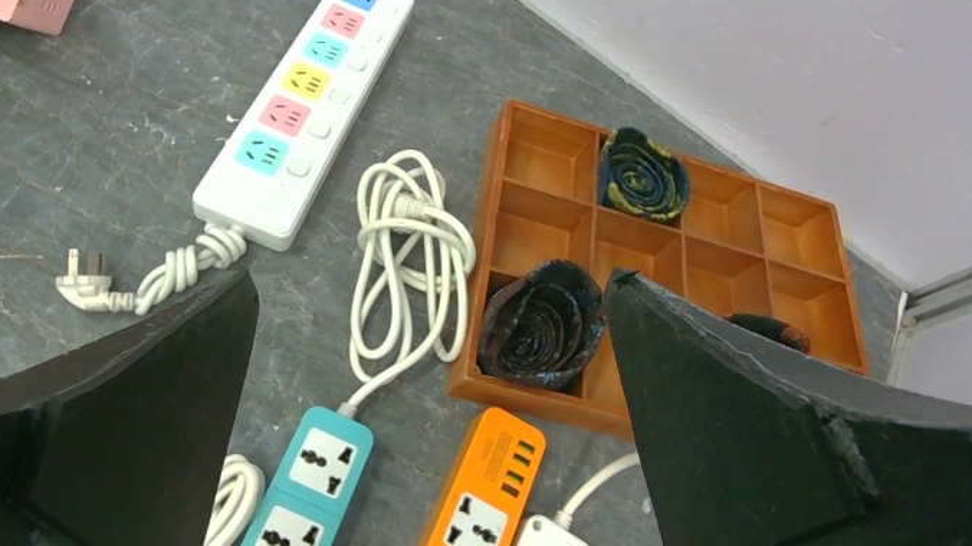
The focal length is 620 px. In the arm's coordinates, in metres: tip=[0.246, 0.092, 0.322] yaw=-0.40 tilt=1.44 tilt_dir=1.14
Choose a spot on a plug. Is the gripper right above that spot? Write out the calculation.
Plug: pixel (82, 288)
Where the gripper would land: (317, 470)
Error right in the picture: about -0.164 m
Error up in the picture: about 0.105 m
Picture right, in the arm's axes = (cos(yaw), sin(yaw)) = (cos(-0.40), sin(-0.40)) = (0.921, -0.389)
Picture up, in the arm's axes = (-sin(yaw), cos(yaw)) = (0.389, 0.921)
Move = error right * picture right + error up * picture up = -0.164 * (0.921, -0.389) + 0.105 * (0.389, 0.921) = (-0.110, 0.161) m
Goal = tip + move = (0.246, 0.092) + (-0.110, 0.161) = (0.136, 0.253) m
Distance to move = sqrt((-0.110)^2 + 0.161^2) = 0.195 m
Lined up (within 0.02 m)? 0.195 >= 0.02, so no
